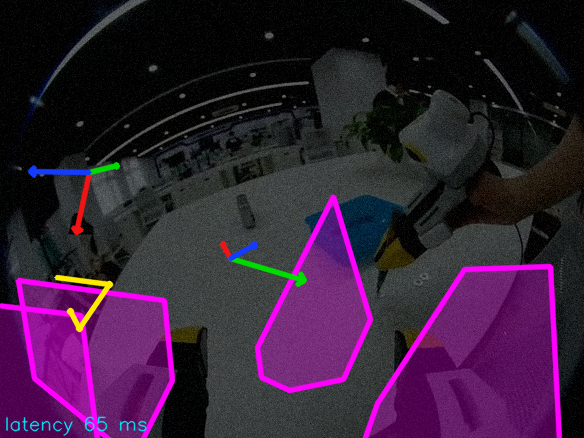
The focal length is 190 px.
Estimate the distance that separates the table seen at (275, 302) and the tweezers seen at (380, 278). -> 15.4 cm
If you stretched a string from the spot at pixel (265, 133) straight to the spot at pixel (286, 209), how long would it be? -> 473.4 cm
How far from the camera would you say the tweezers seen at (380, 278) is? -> 22.9 cm
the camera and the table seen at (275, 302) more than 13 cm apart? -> Yep
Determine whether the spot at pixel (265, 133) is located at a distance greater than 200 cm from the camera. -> Yep
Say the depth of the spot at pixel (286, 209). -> 56.3 cm
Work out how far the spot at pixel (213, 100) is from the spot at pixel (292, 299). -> 490.7 cm
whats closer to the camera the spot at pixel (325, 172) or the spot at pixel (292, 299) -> The spot at pixel (292, 299)
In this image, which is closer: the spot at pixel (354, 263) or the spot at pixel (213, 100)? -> The spot at pixel (354, 263)
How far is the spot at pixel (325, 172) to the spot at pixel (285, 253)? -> 62.4 cm
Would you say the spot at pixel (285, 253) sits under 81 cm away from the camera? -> Yep
